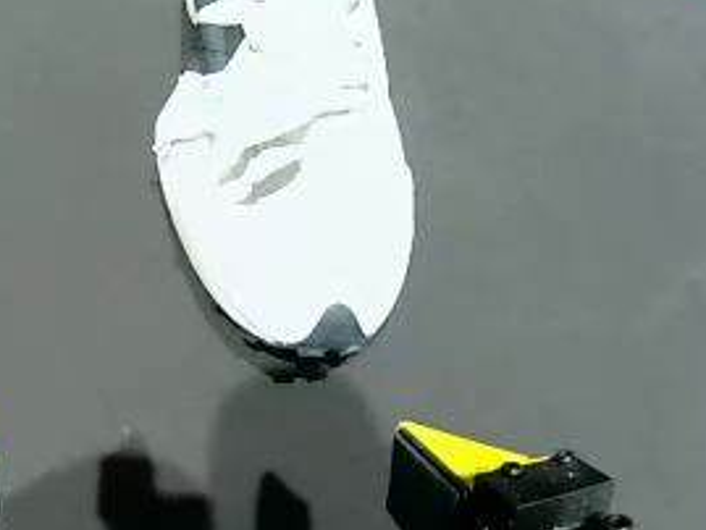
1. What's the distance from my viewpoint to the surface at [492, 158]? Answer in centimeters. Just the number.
31.3
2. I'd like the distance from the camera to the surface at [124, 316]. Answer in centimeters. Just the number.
22.9
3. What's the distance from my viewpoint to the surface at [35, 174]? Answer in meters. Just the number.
0.241
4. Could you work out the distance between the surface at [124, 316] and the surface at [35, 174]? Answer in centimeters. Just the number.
9.0
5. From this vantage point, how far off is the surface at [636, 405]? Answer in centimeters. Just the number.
27.9
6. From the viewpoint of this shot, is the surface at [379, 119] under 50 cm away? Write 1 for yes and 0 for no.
1
